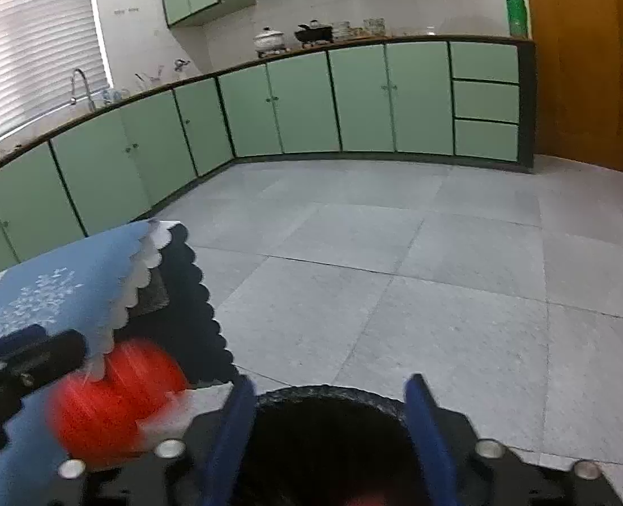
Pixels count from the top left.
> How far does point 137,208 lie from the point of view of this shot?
1946 mm
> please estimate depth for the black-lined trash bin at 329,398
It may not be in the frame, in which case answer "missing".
382 mm
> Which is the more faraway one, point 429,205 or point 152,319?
Point 429,205
